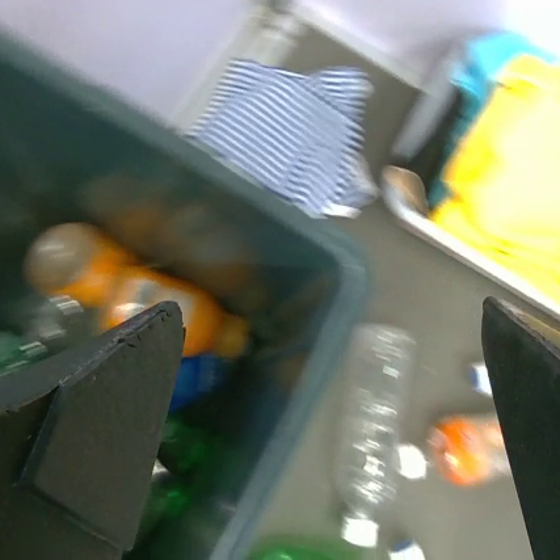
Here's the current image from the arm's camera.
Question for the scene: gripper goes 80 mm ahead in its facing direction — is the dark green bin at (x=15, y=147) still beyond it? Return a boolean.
true
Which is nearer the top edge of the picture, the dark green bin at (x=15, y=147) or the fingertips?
the dark green bin at (x=15, y=147)
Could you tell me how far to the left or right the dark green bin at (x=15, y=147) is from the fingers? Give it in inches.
left 8.3
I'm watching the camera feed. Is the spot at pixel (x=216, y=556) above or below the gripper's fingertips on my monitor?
below
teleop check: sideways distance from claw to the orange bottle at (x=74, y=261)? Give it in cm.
left 21.3
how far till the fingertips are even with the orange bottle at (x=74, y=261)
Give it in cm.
18.0
